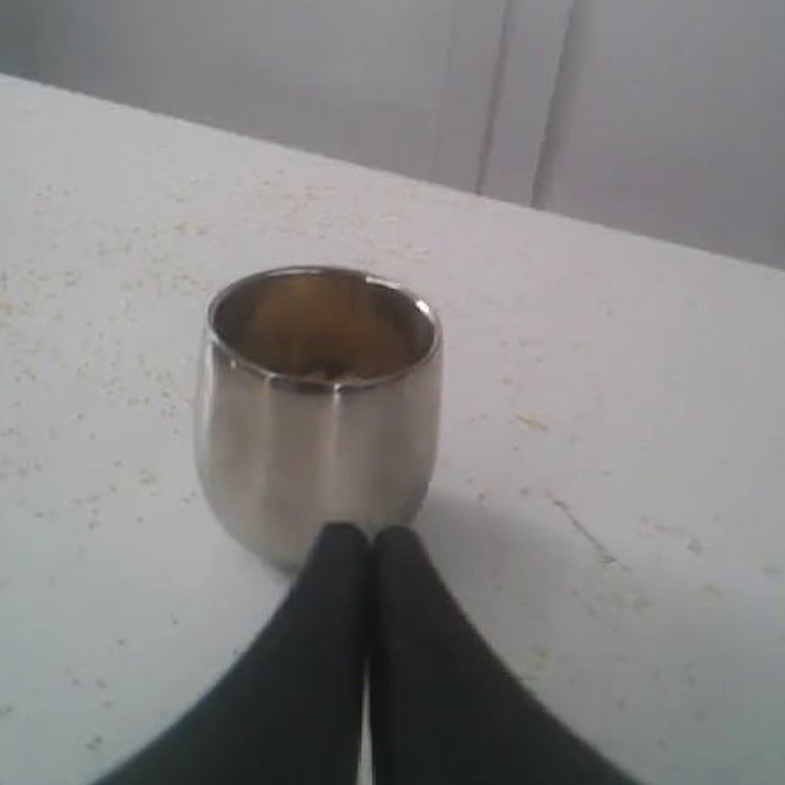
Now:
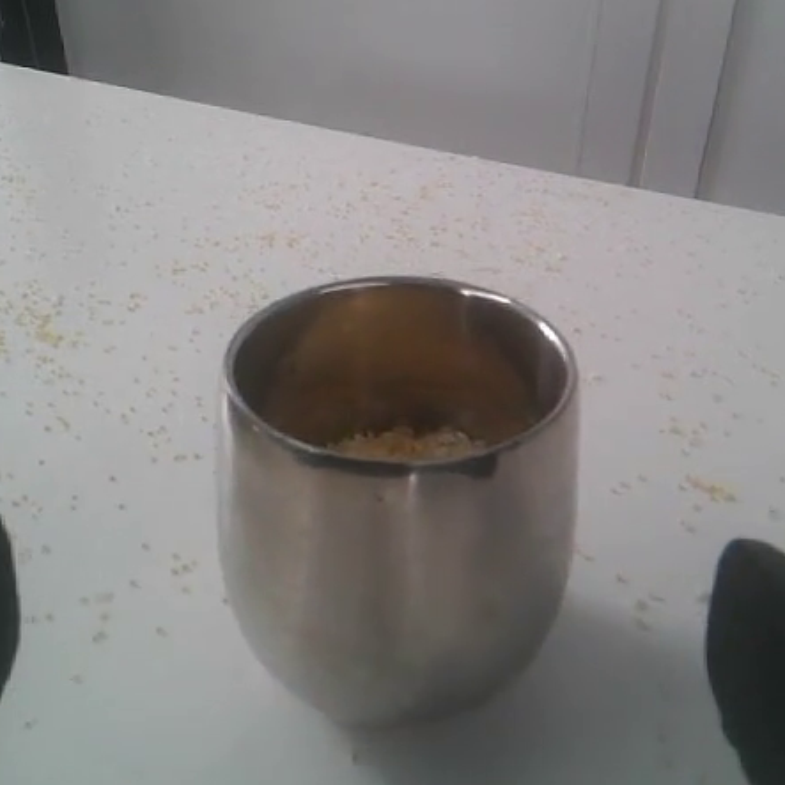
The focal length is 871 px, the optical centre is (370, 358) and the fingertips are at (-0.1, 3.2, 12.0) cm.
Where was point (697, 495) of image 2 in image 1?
[520, 426]
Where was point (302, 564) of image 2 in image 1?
[264, 452]
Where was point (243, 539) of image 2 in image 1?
[221, 441]
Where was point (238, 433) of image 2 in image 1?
[218, 367]
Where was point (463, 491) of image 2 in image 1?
[369, 404]
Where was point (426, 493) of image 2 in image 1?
[345, 404]
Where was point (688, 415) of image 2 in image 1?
[517, 372]
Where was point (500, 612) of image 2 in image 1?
[391, 484]
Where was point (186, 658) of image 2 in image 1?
[162, 536]
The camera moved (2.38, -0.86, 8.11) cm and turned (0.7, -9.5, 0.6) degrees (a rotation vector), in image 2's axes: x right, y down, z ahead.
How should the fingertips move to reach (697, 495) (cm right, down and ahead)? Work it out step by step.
Same point in image 1: (520, 426)
Lens distortion: small
With the camera's turn undone = (520, 426) rotated by (-0.7, 9.5, -0.6) degrees = (676, 438)
Parallax in y = 438 - 495 = -57 px
Pixels from centre = 438 - 358 = 80 px
Depth = (focal length · move down - pixels from centre · move ahead) / parallax = (871 · (-0.86) - 80 · 8.11) / (-57) = (-749.06 - 648.8) / (-57) = -1397.86 / (-57) = 24.5 cm
Right of the camera = (x - centre x) · depth / focal length = (697 - 370) · 24.5 / 871 = 9.2 cm
Down from the camera = (y - centre y) · depth / focal length = (495 - 358) · 24.5 / 871 = 3.9 cm
Offset = (right, down, depth) - fingertips = (9.2, 3.9, 24.5) - (-0.1, 3.2, 12.0) = (9.3, 0.7, 12.5) cm
Is that point where the fingertips would close? no
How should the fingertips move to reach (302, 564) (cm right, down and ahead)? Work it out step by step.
Same point in image 1: (264, 452)
Lens distortion: small
With the camera's turn undone = (264, 452) rotated by (-0.7, 9.5, -0.6) degrees = (410, 463)
Parallax in x = 410 - 302 = 108 px
Pixels from centre = 410 - 370 = 40 px
Depth = (focal length · move right - pixels from centre · move ahead) / parallax = (871 · 2.38 - 40 · 8.11) / 108 = (2072.98 - 324.4) / 108 = 1748.58 / 108 = 16.2 cm
Right of the camera = (x - centre x) · depth / focal length = (302 - 370) · 16.2 / 871 = -1.3 cm
Down from the camera = (y - centre y) · depth / focal length = (564 - 358) · 16.2 / 871 = 3.8 cm
Offset = (right, down, depth) - fingertips = (-1.3, 3.8, 16.2) - (-0.1, 3.2, 12.0) = (-1.2, 0.6, 4.2) cm
Is that point where the fingertips would close? no
